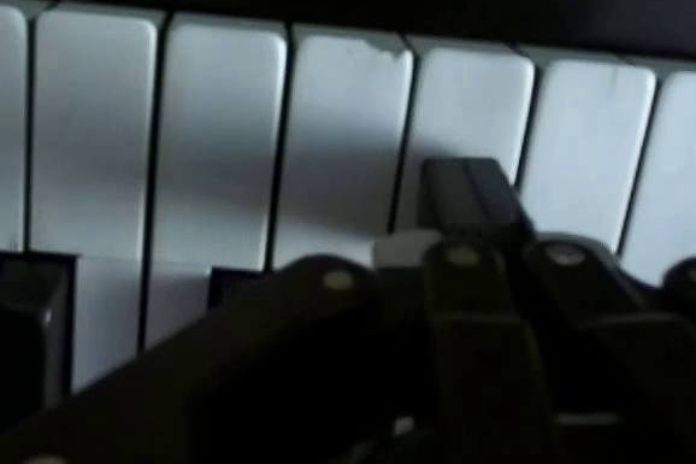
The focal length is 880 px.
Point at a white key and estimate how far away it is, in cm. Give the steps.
Pixel: (470, 106)
Endpoints: (410, 132), (521, 147)
Size in the image = sqrt((521 - 410)^2 + (147 - 132)^2) = 112 px
Real size: about 2.1 cm
Distance from the camera = focal length * real size / size in the image = 880 * 2.1 / 112 = 16.5 cm
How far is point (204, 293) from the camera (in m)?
0.172
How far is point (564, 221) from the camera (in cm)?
17.1
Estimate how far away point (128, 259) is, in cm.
17.0
